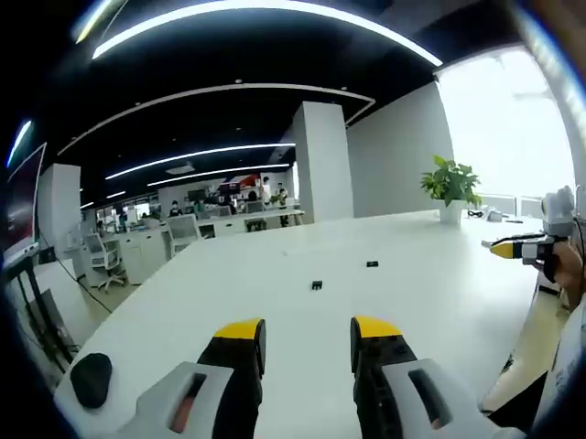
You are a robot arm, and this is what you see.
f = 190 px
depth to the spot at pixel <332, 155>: 269.8 cm
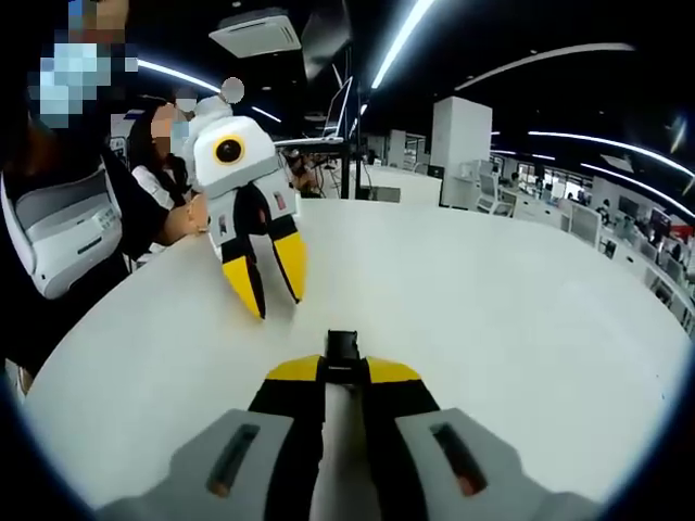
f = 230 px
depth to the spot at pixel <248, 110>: 398.8 cm
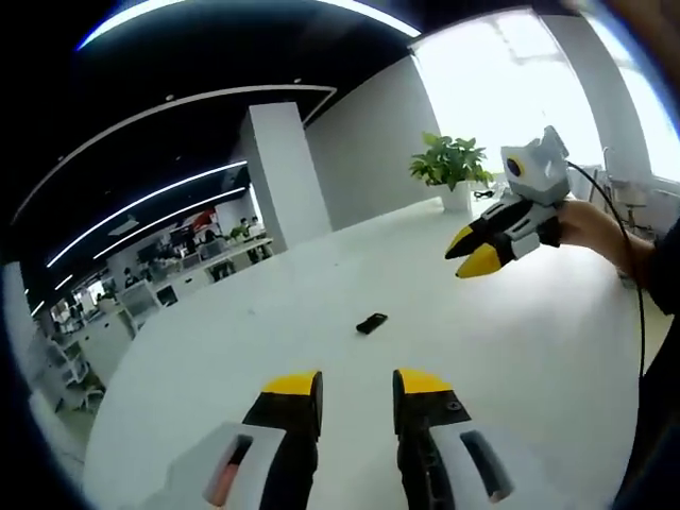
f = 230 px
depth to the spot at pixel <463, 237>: 24.0 cm
